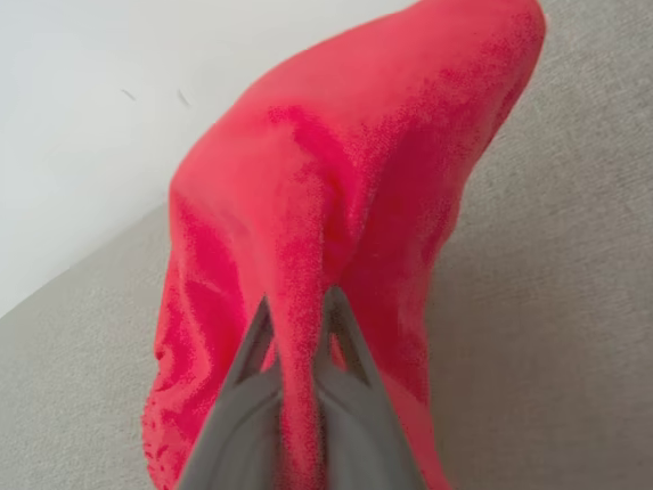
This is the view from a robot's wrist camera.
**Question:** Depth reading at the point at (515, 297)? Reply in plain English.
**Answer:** Approximately 20.5 centimetres.

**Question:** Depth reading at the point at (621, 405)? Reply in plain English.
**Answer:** Approximately 16.0 centimetres.

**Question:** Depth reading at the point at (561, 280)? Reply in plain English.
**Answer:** Approximately 19.5 centimetres.

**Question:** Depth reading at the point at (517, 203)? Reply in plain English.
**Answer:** Approximately 22.8 centimetres.

